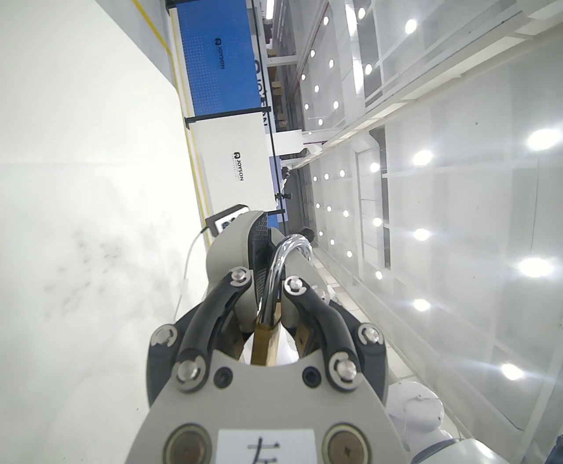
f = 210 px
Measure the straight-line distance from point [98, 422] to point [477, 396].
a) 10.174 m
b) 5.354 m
b)
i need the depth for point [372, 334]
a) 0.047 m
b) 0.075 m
b)
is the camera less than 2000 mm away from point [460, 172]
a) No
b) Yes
a)
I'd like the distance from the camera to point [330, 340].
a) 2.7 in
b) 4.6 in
a)
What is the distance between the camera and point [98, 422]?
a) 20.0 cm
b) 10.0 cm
a)
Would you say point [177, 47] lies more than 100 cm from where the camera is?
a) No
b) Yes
b)
